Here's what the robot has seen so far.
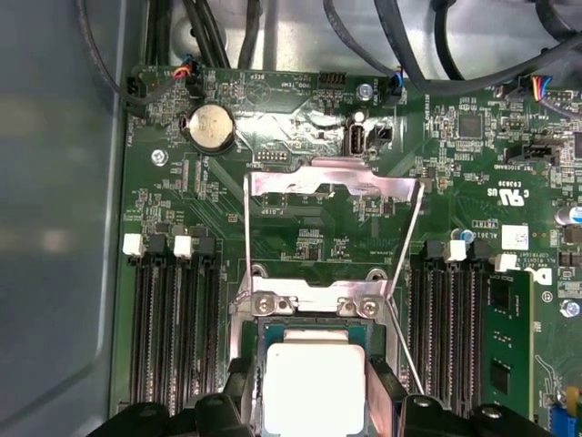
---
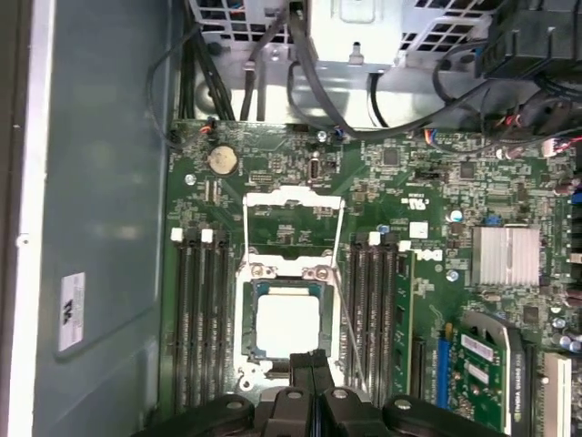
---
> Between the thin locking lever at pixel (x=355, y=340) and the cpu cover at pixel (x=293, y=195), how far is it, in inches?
4.5 inches
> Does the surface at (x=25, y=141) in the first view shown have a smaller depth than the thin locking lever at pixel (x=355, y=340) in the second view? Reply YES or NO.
YES
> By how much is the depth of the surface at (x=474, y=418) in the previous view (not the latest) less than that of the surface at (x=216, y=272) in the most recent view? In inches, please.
6.3 inches
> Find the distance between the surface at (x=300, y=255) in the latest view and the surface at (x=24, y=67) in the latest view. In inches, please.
7.5 inches
